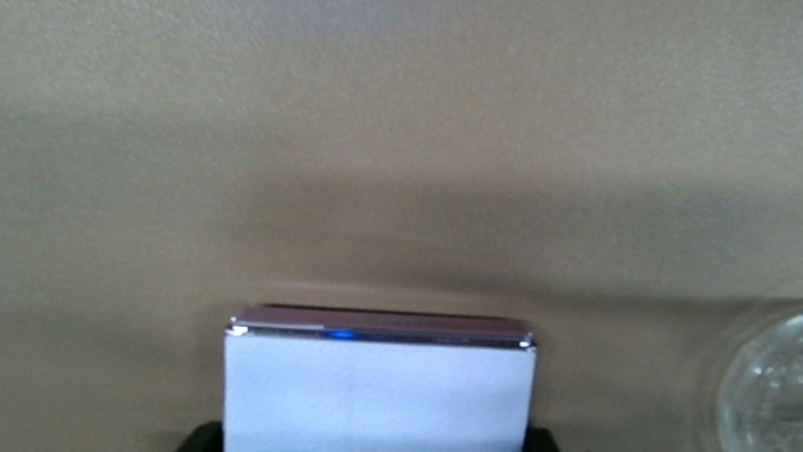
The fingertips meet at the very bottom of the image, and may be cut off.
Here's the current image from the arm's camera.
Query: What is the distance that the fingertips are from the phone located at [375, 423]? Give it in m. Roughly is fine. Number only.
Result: 0.04
